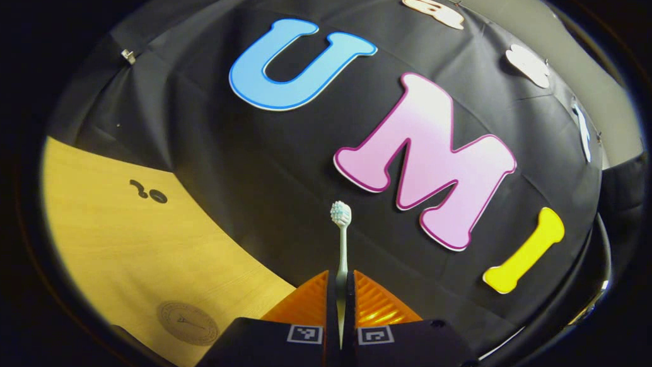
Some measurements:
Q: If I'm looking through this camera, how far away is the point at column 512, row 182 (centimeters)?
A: 33.5
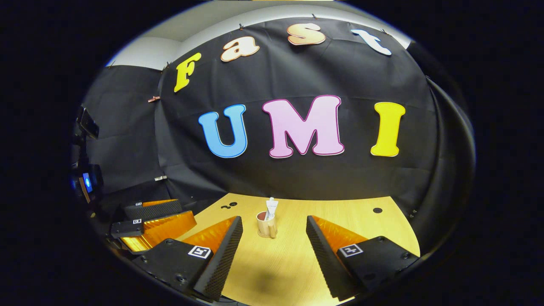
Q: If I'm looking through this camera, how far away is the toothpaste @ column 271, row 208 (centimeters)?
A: 47.7
